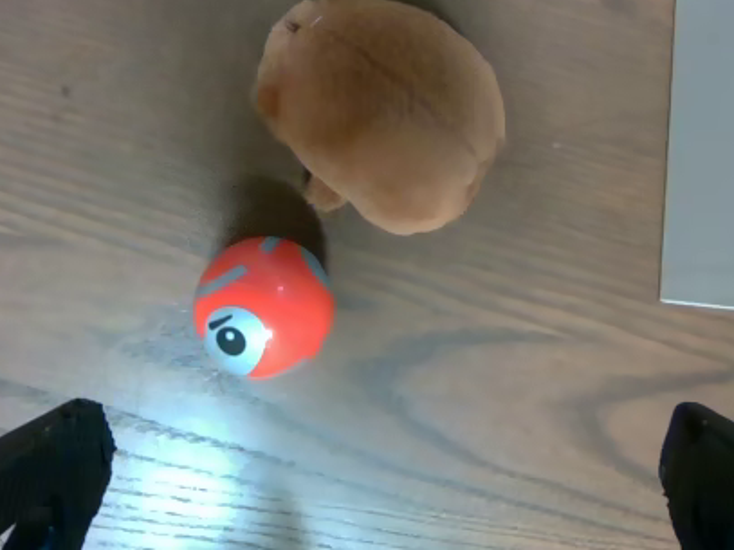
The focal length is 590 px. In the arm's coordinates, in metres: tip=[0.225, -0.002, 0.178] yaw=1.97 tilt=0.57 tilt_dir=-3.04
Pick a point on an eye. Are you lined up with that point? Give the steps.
Eye: at (238, 334)
Where the gripper would land: (308, 339)
Offset right in the picture ≈ -0.026 m
Offset up in the picture ≈ 0.002 m
Picture right, in the arm's axes = (cos(yaw), sin(yaw)) = (cos(1.97), sin(1.97)) = (-0.389, 0.921)
Picture up, in the arm's axes = (-sin(yaw), cos(yaw)) = (-0.921, -0.389)
Move = offset right * picture right + offset up * picture up = -0.026 * (-0.389, 0.921) + 0.002 * (-0.921, -0.389) = (0.008, -0.025) m
Goal = tip + move = (0.225, -0.002) + (0.008, -0.025) = (0.233, -0.027) m
Distance to move = sqrt(0.008^2 + (-0.025)^2) = 0.026 m
Lined up (within 0.02 m)? 0.026 >= 0.02, so no
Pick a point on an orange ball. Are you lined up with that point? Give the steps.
Orange ball: at (262, 305)
Where the gripper would land: (308, 339)
Offset right in the picture ≈ -0.018 m
Offset up in the picture ≈ 0.013 m
Picture right, in the arm's axes = (cos(yaw), sin(yaw)) = (cos(1.97), sin(1.97)) = (-0.389, 0.921)
Picture up, in the arm's axes = (-sin(yaw), cos(yaw)) = (-0.921, -0.389)
Move = offset right * picture right + offset up * picture up = -0.018 * (-0.389, 0.921) + 0.013 * (-0.921, -0.389) = (-0.005, -0.022) m
Goal = tip + move = (0.225, -0.002) + (-0.005, -0.022) = (0.220, -0.024) m
Distance to move = sqrt((-0.005)^2 + (-0.022)^2) = 0.023 m
Lined up (within 0.02 m)? 0.023 >= 0.02, so no
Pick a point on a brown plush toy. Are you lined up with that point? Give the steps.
Brown plush toy: at (379, 96)
Where the gripper would land: (308, 339)
Offset right in the picture ≈ 0.022 m
Offset up in the picture ≈ 0.092 m
Picture right, in the arm's axes = (cos(yaw), sin(yaw)) = (cos(1.97), sin(1.97)) = (-0.389, 0.921)
Picture up, in the arm's axes = (-sin(yaw), cos(yaw)) = (-0.921, -0.389)
Move = offset right * picture right + offset up * picture up = 0.022 * (-0.389, 0.921) + 0.092 * (-0.921, -0.389) = (-0.093, -0.016) m
Goal = tip + move = (0.225, -0.002) + (-0.093, -0.016) = (0.132, -0.018) m
Distance to move = sqrt((-0.093)^2 + (-0.016)^2) = 0.094 m
Lined up (within 0.02 m)? 0.094 >= 0.02, so no
